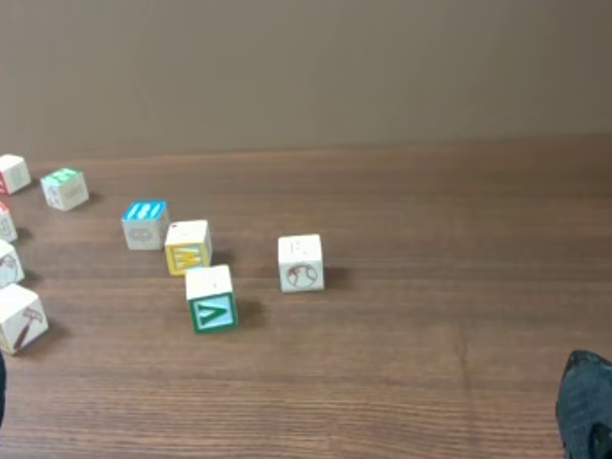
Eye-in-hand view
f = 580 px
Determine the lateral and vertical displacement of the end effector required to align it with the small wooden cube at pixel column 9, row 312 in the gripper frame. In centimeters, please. left by 17.6 cm, down by 16.7 cm
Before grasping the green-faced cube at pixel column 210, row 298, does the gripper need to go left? yes
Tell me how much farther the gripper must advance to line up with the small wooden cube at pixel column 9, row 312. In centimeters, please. 22.3 cm
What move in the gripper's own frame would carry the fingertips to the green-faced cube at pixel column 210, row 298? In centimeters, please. left by 4.8 cm, down by 15.9 cm, forward by 22.8 cm
